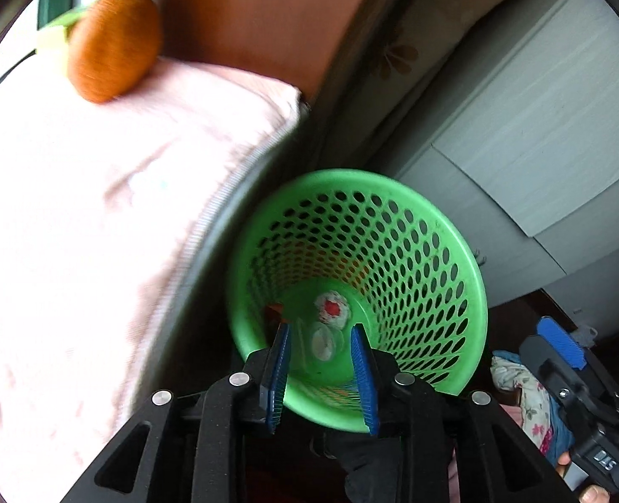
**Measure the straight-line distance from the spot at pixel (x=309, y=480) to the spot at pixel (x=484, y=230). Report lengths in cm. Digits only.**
84.9

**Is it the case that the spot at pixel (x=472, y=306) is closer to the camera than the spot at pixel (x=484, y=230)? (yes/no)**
yes

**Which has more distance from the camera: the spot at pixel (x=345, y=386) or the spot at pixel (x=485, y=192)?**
spot at pixel (x=485, y=192)

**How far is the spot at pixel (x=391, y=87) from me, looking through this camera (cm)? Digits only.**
44.0

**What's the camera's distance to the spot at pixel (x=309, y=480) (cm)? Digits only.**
53.1

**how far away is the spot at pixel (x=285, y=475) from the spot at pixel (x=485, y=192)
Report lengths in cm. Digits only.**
88.9

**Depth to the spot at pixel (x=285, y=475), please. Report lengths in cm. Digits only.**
52.3

